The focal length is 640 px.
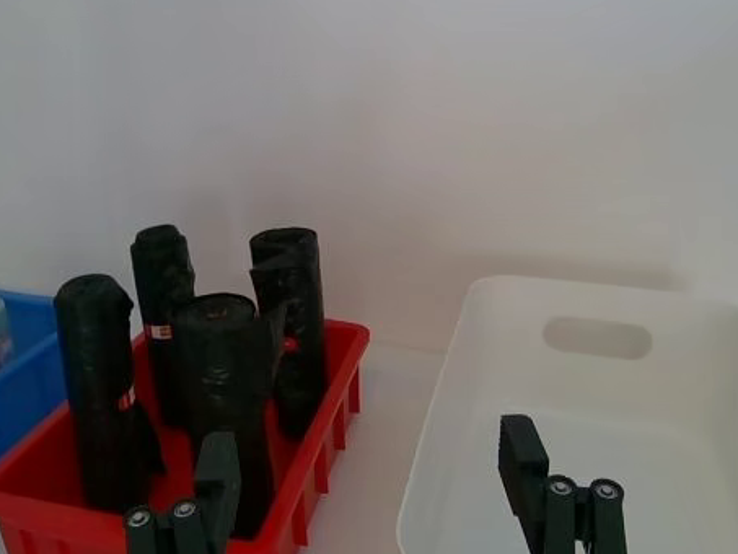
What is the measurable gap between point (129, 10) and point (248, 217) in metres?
0.216

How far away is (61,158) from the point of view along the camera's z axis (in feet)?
2.110

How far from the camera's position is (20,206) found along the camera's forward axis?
0.682 metres

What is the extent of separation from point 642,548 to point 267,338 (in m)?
0.269

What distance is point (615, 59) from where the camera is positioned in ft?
1.570

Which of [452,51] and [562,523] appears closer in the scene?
[562,523]

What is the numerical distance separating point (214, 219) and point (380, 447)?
0.280 m

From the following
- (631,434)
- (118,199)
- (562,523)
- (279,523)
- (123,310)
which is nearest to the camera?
(562,523)

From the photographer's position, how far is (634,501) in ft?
1.453

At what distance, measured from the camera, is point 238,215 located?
0.621m

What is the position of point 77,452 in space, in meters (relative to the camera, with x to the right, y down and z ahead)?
(-0.184, 0.110, 0.403)

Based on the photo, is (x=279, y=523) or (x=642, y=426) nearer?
(x=279, y=523)

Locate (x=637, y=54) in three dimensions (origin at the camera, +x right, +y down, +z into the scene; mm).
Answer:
(200, -166, 473)

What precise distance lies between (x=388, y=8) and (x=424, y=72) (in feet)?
0.190

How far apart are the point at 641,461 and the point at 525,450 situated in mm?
372

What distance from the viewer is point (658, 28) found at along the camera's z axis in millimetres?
462

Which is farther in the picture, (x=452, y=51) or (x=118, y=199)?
(x=118, y=199)

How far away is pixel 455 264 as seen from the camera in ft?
1.920

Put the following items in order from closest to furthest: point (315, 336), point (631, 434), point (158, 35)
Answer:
point (315, 336)
point (631, 434)
point (158, 35)

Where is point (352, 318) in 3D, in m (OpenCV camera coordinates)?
(-0.016, 0.040, 0.637)

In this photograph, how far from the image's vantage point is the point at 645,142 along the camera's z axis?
0.498 meters

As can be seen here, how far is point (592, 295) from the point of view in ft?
1.616

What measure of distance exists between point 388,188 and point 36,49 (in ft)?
1.203
